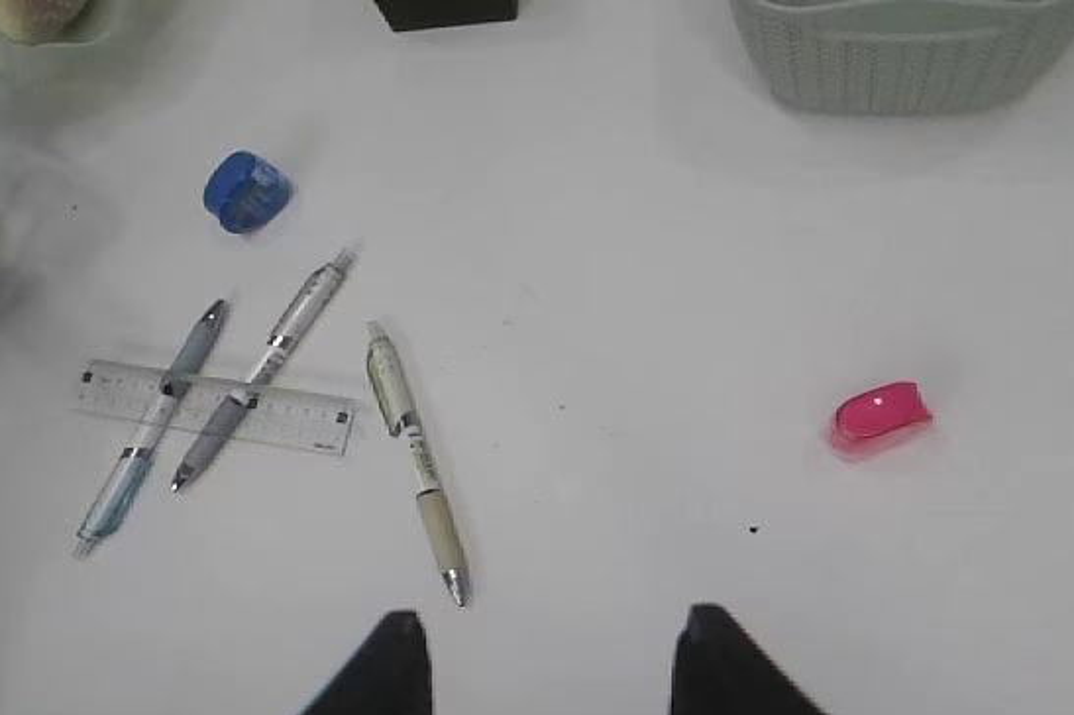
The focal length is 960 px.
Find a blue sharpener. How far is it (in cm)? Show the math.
Location: (246, 191)
Opposite edges: (218, 219), (272, 165)
Size in the image = √((272 - 218)² + (219 - 165)²) = 76 px
Physical size ≈ 3.9 cm
Distance from the camera = focal length · physical size / size in the image = 960 · 3.9 / 76 = 49.3 cm
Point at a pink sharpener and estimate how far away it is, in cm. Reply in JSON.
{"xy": [882, 417], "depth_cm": 37.8}
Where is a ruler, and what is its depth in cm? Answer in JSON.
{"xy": [218, 407], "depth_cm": 48.6}
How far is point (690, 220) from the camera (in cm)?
45.6
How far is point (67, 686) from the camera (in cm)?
48.3
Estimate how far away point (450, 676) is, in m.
0.433
